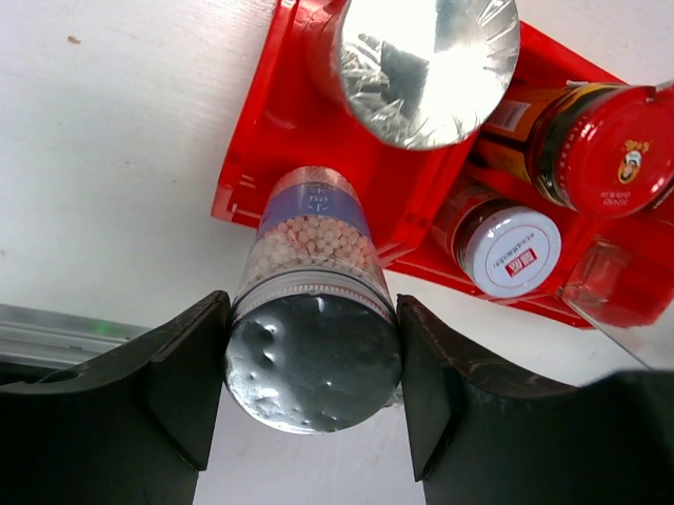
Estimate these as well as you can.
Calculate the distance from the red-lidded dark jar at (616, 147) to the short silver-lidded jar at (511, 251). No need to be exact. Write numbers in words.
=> Eighty-four millimetres
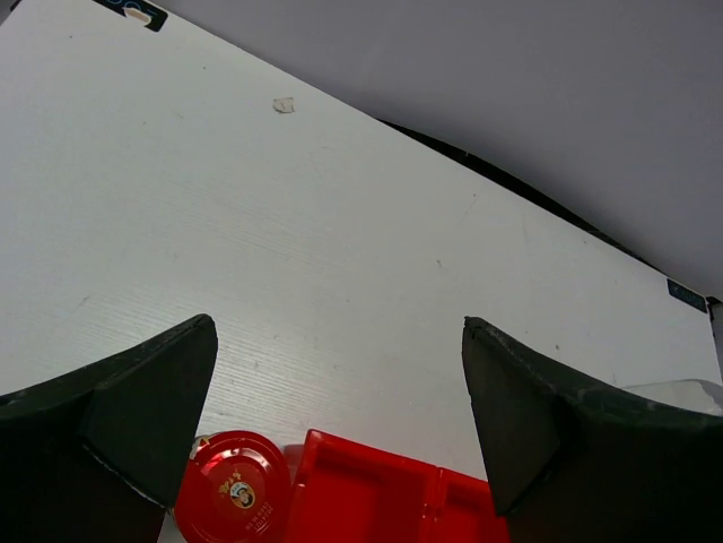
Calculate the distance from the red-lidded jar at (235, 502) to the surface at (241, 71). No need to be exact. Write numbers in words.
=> Four hundred fifty-nine millimetres
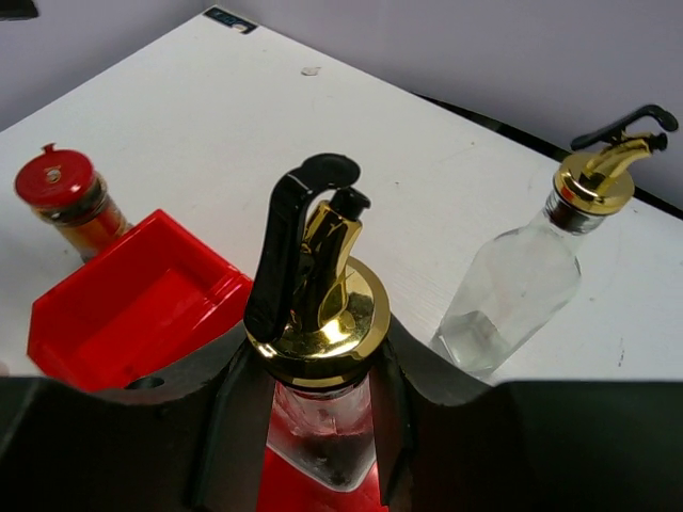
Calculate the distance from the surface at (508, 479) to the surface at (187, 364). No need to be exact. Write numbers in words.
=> Seventy-one millimetres
